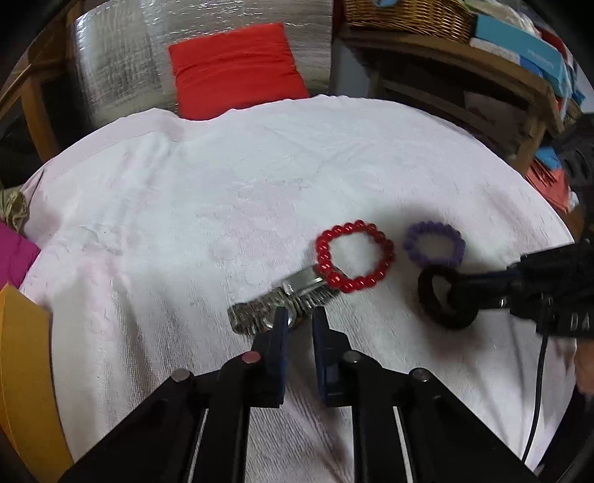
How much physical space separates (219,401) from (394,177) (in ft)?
0.811

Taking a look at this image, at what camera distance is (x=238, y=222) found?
0.180 meters

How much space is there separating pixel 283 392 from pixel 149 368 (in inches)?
4.08

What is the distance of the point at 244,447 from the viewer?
0.044m

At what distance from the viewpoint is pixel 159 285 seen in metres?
0.149

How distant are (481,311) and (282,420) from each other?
0.503ft

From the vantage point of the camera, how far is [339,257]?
15.8 cm

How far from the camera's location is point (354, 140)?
28.5 centimetres

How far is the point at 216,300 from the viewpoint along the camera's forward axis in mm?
142

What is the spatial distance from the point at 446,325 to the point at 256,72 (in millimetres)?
741

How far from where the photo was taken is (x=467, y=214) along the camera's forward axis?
0.622 ft

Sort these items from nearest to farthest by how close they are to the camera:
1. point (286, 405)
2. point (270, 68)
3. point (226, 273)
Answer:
point (286, 405)
point (226, 273)
point (270, 68)

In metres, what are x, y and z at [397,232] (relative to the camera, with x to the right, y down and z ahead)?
(0.082, -0.018, 0.171)

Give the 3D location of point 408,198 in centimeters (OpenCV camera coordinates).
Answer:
(10.9, -5.5, 19.8)

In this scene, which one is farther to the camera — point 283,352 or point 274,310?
point 274,310

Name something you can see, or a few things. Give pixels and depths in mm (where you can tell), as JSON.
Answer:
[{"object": "black hair tie", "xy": [452, 319]}, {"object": "silver watch", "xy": [252, 316], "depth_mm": 125}, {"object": "purple bead bracelet", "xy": [412, 249]}, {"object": "red cushion", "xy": [233, 70], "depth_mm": 492}, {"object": "orange box", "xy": [18, 352]}, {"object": "white towel", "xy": [222, 178], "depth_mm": 230}]

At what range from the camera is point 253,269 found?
0.154 metres

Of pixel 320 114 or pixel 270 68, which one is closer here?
pixel 320 114
